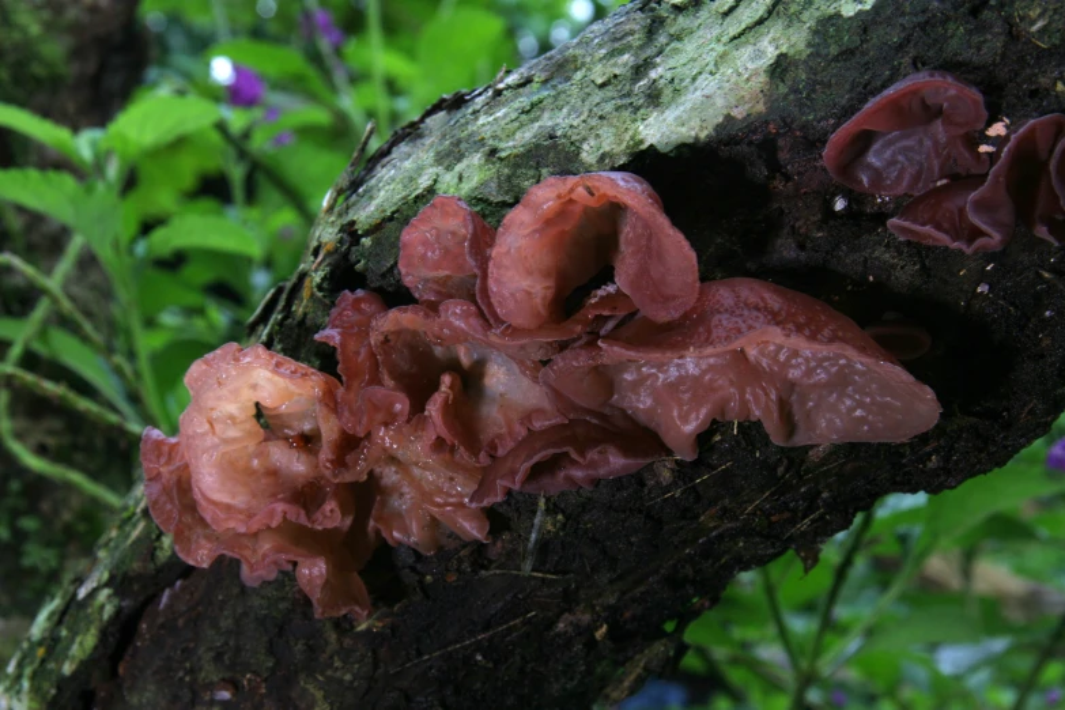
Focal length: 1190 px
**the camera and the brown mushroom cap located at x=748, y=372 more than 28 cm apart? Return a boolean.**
false

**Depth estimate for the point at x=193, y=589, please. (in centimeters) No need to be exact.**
24 cm

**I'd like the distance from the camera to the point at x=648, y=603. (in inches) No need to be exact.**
9 in

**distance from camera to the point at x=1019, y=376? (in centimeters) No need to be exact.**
20 cm

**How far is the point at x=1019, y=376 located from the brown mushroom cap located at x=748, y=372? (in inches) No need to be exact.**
2 in

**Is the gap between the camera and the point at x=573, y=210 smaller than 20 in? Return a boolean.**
true

